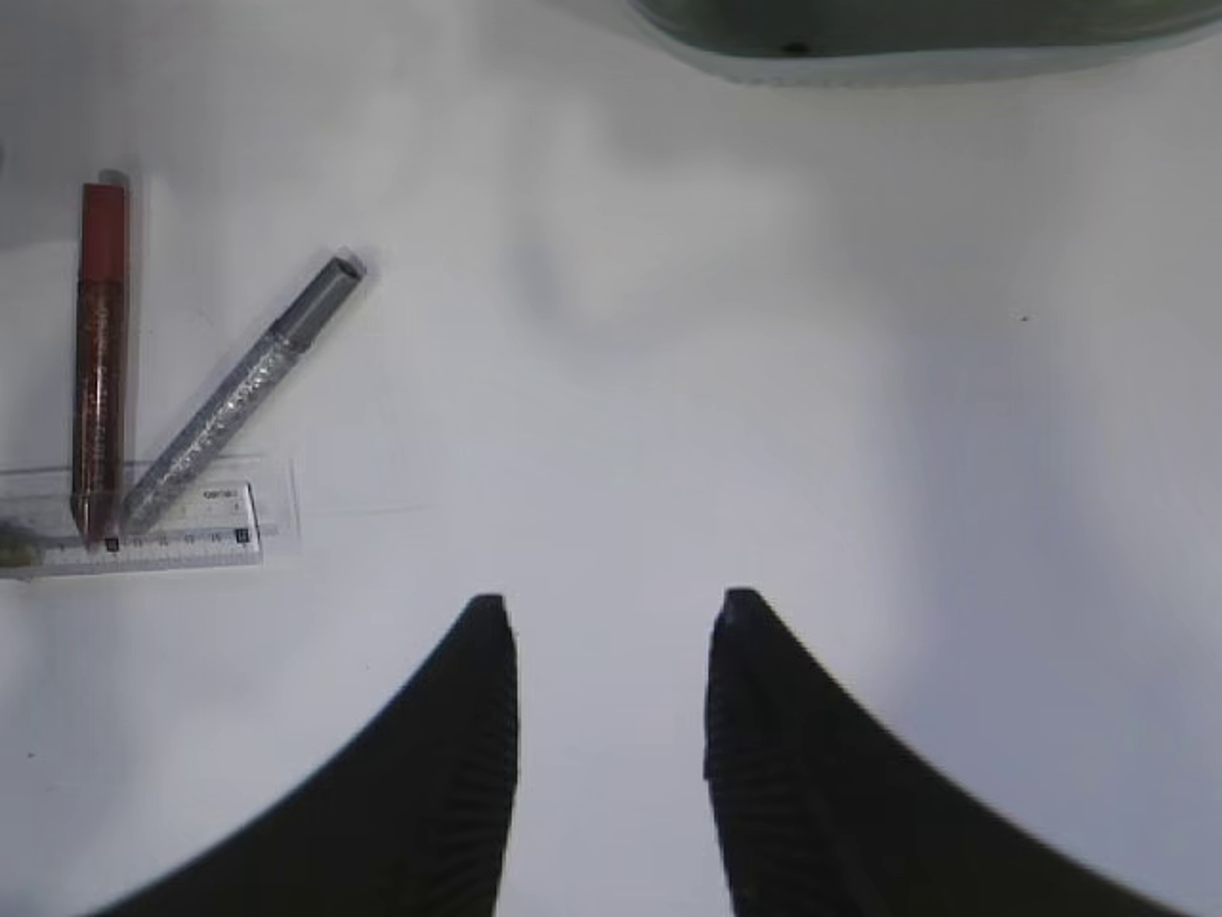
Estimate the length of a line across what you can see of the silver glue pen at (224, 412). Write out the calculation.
Actual size ≈ 12.7 cm
Opposite edges: (124, 529), (354, 262)
Apparent size = √((354 − 124)² + (529 − 262)²) = 352 px
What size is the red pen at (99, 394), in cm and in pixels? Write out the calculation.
Actual size ≈ 12.5 cm
Opposite edges: (95, 545), (106, 184)
Apparent size = √((106 − 95)² + (545 − 184)²) = 361 px
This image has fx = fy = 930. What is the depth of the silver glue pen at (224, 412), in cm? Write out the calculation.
Distance from the camera = focal length × actual size / apparent size = 930 × 12.7 / 352 = 33.6 cm
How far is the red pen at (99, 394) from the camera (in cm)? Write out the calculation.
Distance from the camera = focal length × actual size / apparent size = 930 × 12.5 / 361 = 32.2 cm
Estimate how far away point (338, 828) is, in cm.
7.0
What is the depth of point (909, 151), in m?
0.283
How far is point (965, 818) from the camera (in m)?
0.071
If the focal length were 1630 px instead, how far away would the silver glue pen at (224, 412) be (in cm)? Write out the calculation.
Distance from the camera = focal length × actual size / apparent size = 1630 × 12.7 / 352 = 58.8 cm
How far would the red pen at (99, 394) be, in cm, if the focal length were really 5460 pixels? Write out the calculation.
Distance from the camera = focal length × actual size / apparent size = 5460 × 12.5 / 361 = 189.1 cm
